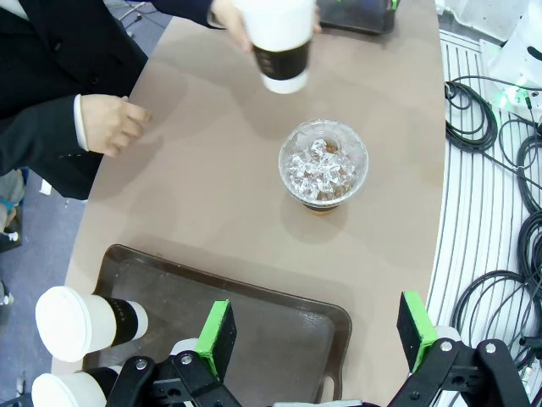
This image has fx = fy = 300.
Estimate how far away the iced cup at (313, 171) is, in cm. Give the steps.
Real span ~ 9.5 cm
Edges: (291, 194), (354, 131)
Span in pixels = sqrt((354 - 291)**2 + (194 - 131)**2) = 89 px
Distance from the camera = focal length * real span / span in pixels = 300 * 9.5 / 89 = 32.0 cm
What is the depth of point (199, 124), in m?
0.498
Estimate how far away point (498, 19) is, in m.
0.630
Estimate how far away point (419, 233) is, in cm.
42.2
